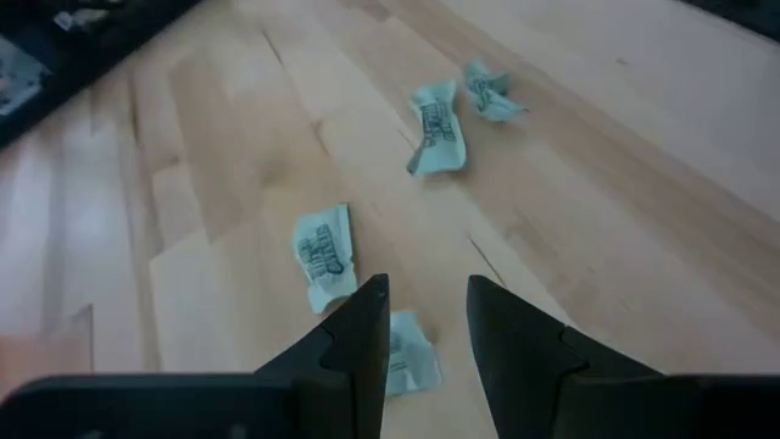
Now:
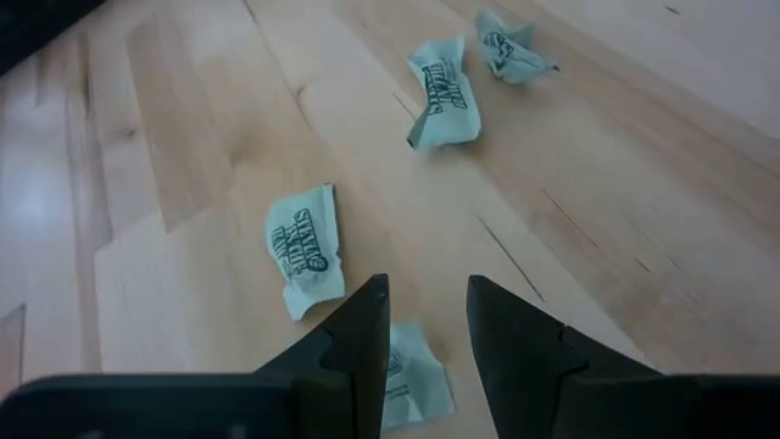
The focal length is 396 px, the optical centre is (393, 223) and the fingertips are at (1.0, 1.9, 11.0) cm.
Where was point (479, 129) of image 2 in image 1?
[465, 159]
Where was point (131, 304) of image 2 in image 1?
[181, 304]
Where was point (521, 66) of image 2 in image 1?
[498, 108]
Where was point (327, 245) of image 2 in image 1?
[343, 253]
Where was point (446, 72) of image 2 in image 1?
[439, 111]
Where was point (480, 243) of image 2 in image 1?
[466, 252]
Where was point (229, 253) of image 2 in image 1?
[262, 260]
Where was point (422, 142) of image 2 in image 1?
[419, 169]
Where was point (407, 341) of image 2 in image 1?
[404, 327]
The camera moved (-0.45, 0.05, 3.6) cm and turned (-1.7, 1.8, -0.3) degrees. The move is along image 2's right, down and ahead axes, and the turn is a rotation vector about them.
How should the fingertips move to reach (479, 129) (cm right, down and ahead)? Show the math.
In image 1: (465, 159)
Lens distortion: small
Corrected for the turn = (465, 159) rotated by (1.7, -1.8, 0.3) degrees = (453, 148)
Parallax in x = 453 - 479 = -26 px
Pixels from centre = 453 - 393 = 60 px
Depth = (focal length * move right - pixels from centre * move ahead) / parallax = (396 * (-0.45) - 60 * 3.6) / (-26) = (-178.2 - 216) / (-26) = -394.2 / (-26) = 15.2 cm
Right of the camera = (x - centre x) * depth / focal length = (479 - 393) * 15.2 / 396 = 3.3 cm
Down from the camera = (y - centre y) * depth / focal length = (129 - 223) * 15.2 / 396 = -3.6 cm
Offset = (right, down, depth) - fingertips = (3.3, -3.6, 15.2) - (1.0, 1.9, 11.0) = (2.3, -5.5, 4.2) cm
Would closing now pinch that exact spot? no
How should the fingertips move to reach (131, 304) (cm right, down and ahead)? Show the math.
In image 1: (181, 304)
Lens distortion: small
Corrected for the turn = (181, 304) rotated by (1.7, -1.8, 0.3) degrees = (166, 292)
Parallax in x = 166 - 131 = 35 px
Pixels from centre = 166 - 393 = -227 px
Depth = (focal length * move right - pixels from centre * move ahead) / parallax = (396 * (-0.45) - (-227) * 3.6) / 35 = (-178.2 - (-817.2)) / 35 = 639 / 35 = 18.3 cm
Right of the camera ~ -12.3 cm
Down from the camera ~ 3.8 cm
Offset = (right, down, depth) - fingertips = (-12.3, 3.8, 18.3) - (1.0, 1.9, 11.0) = (-13.3, 1.9, 7.3) cm
Would closing now pinch that exact spot? no
